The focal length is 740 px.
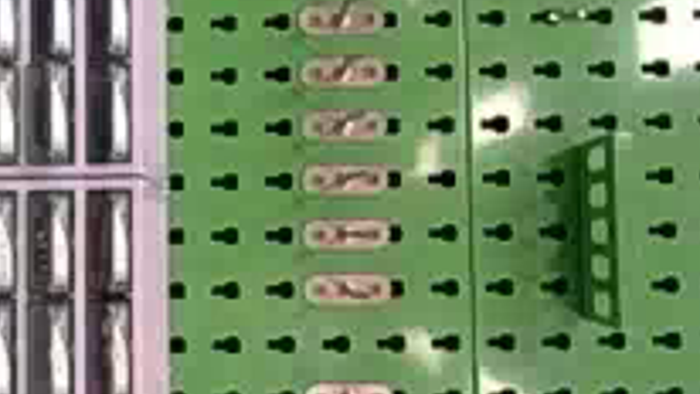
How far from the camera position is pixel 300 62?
0.69 metres

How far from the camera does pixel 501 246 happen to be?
2.295ft

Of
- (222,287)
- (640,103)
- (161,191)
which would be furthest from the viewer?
(640,103)

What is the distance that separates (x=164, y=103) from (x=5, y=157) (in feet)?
0.57

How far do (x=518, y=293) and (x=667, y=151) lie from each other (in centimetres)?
19.0

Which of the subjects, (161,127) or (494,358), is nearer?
(161,127)

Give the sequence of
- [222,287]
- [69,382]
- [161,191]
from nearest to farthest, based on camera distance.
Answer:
[69,382], [161,191], [222,287]

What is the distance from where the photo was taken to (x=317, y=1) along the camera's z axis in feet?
2.27

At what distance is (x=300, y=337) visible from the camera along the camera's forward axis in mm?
672

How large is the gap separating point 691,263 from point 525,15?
27.1 cm

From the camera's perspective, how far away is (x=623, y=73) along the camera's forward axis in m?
0.72

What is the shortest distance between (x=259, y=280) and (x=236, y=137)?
0.438 ft

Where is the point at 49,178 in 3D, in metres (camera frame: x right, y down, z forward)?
(-0.218, -0.014, 0.506)

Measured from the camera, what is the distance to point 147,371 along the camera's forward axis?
21.34 inches

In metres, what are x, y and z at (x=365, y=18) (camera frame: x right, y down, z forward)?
(0.011, -0.166, 0.696)

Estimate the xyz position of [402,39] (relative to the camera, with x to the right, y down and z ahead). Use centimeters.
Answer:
(4.5, -14.7, 69.9)

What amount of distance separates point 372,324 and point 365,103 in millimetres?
203

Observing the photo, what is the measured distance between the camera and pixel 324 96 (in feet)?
2.26

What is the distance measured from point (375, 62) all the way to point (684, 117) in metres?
0.29

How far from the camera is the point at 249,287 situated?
26.33 inches

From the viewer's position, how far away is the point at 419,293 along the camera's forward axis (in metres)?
0.69

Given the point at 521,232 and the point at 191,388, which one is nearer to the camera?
the point at 191,388
